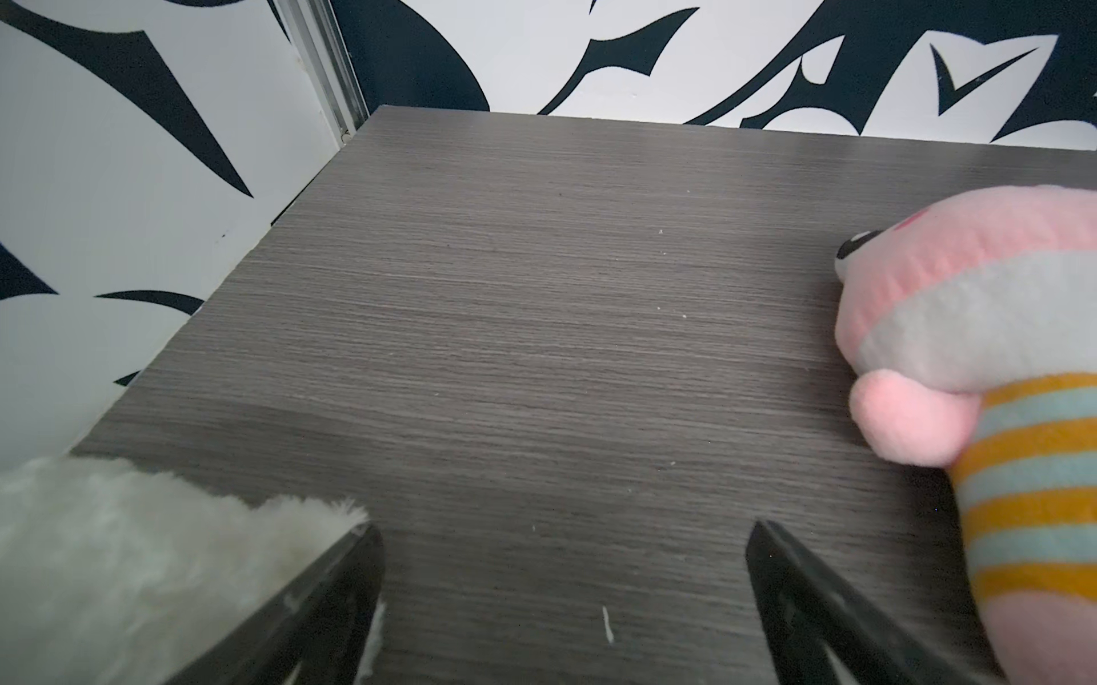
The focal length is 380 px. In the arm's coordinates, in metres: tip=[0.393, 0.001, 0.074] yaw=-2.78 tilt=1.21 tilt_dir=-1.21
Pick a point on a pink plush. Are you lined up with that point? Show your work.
Pink plush: pixel (965, 331)
Going straight down, the gripper lands at: (557, 590)
Gap right in the picture ≈ 0.139 m
Gap up in the picture ≈ 0.061 m
Picture right, in the arm's axes = (cos(yaw), sin(yaw)) = (cos(-2.78), sin(-2.78)) = (-0.935, -0.354)
Picture up, in the arm's axes = (-sin(yaw), cos(yaw)) = (0.354, -0.935)
Move = gap right × picture right + gap up × picture up = 0.139 × (-0.935, -0.354) + 0.061 × (0.354, -0.935) = (-0.108, -0.106) m
Goal = tip + move = (0.393, 0.001) + (-0.108, -0.106) = (0.285, -0.105) m
Length of the move = √((-0.108)² + (-0.106)²) = 0.151 m
Lined up (within 0.02 m)? 0.151 ≥ 0.02, so no
